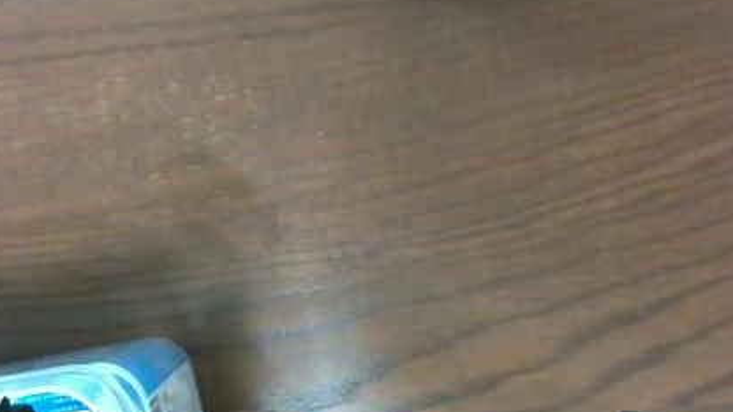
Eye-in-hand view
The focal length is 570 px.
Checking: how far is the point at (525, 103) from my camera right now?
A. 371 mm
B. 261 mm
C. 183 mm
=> B. 261 mm
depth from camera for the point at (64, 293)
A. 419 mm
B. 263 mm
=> B. 263 mm
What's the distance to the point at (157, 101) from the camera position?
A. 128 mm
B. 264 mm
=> B. 264 mm
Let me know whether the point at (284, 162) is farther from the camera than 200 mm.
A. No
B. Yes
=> B. Yes
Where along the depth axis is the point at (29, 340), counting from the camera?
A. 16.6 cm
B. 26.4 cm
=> B. 26.4 cm
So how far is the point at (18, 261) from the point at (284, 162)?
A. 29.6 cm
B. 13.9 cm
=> B. 13.9 cm
